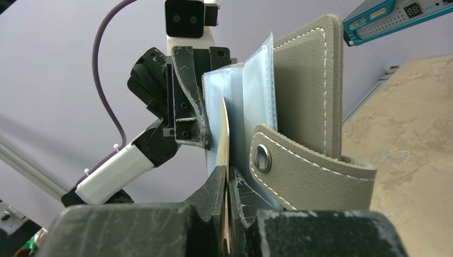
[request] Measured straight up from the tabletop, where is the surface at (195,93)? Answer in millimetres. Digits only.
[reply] 404
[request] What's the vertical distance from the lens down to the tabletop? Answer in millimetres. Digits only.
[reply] 404
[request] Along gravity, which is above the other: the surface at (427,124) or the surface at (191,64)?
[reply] surface at (191,64)
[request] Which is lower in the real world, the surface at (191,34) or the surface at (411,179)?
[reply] surface at (411,179)
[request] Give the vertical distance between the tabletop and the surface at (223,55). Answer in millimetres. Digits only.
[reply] 410
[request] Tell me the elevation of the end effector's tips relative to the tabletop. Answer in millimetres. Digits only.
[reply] 355
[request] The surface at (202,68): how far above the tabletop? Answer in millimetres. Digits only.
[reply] 416
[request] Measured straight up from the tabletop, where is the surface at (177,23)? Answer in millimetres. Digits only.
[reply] 468
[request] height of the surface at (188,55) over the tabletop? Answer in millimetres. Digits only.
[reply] 435
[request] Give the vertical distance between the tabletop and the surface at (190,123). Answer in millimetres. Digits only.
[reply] 387
